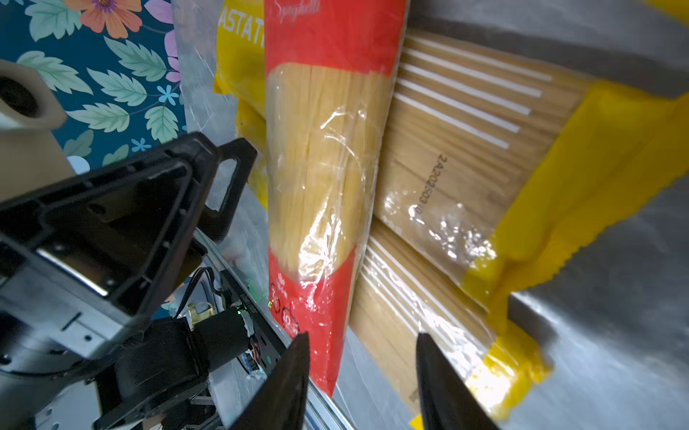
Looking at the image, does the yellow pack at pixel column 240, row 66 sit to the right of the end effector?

no

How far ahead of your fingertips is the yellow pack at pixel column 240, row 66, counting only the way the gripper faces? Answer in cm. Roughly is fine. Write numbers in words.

sixteen centimetres

